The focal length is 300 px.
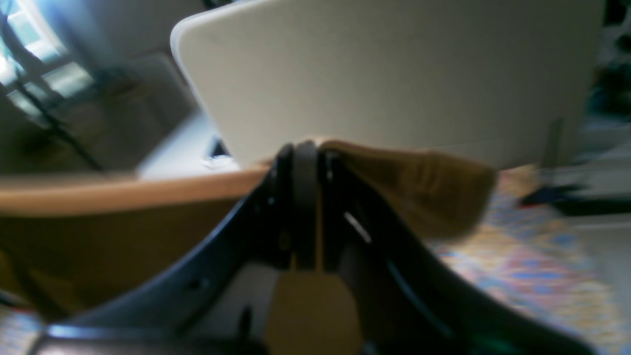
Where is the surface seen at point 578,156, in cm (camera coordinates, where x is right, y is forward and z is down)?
(56.0, 64.5, -4.4)

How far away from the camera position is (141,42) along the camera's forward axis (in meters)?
2.16

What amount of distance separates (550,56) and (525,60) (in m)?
0.04

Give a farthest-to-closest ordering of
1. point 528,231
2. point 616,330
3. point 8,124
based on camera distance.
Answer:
point 8,124, point 528,231, point 616,330

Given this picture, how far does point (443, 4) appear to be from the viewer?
1.580ft

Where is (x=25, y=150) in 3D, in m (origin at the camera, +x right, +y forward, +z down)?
(-1.865, 1.928, -0.174)

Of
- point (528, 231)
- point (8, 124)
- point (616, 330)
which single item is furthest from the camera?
point (8, 124)

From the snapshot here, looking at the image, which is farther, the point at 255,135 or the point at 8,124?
the point at 8,124

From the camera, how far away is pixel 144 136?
216.2 cm

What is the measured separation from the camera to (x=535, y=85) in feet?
1.80

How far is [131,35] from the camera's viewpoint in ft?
7.01

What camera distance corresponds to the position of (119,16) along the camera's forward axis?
2.06 metres

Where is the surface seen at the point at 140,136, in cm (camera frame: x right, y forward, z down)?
(-124.7, 215.3, -29.0)

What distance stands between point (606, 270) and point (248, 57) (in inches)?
27.30

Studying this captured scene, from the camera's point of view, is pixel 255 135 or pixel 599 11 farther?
pixel 255 135

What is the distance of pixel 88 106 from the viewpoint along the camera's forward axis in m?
2.11

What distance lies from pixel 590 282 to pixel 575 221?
0.399 ft

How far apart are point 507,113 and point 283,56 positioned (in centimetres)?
44.6

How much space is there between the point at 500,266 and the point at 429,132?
28.7cm

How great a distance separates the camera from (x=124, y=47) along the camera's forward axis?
2.19m

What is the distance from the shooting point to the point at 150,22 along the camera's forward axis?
2074 millimetres

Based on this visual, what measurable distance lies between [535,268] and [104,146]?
238.5 centimetres
